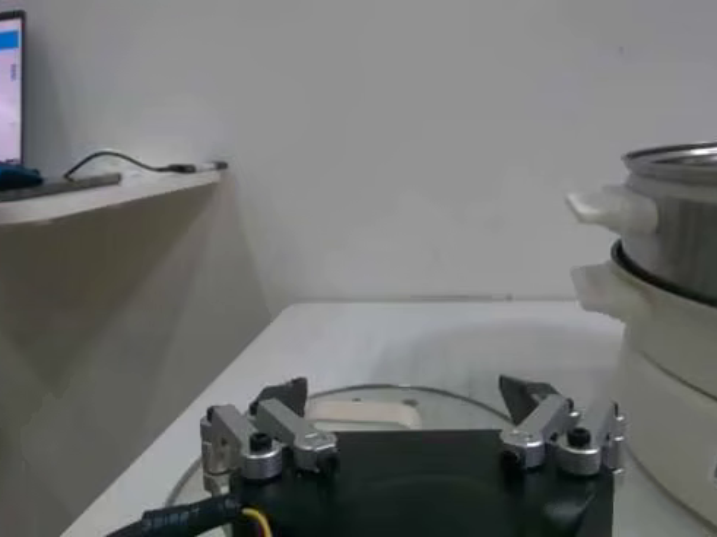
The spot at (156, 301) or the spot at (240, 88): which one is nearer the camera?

the spot at (240, 88)

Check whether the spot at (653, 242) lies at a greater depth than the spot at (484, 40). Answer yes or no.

no

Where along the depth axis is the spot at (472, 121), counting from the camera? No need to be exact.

about 629 mm

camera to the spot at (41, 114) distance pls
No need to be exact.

about 770 mm

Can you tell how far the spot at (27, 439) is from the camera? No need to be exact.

about 965 mm

